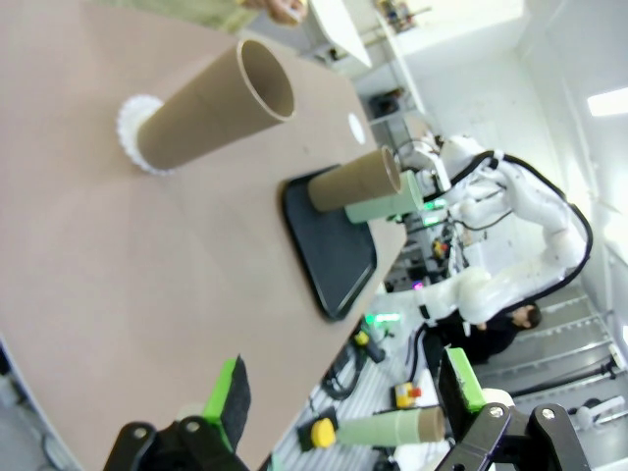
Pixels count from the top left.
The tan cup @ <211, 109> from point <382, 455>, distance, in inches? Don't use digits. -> Forty inches
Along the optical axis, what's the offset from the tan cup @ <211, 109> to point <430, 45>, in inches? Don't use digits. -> One hundred twenty-four inches
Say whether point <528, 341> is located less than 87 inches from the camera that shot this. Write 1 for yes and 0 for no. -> 0
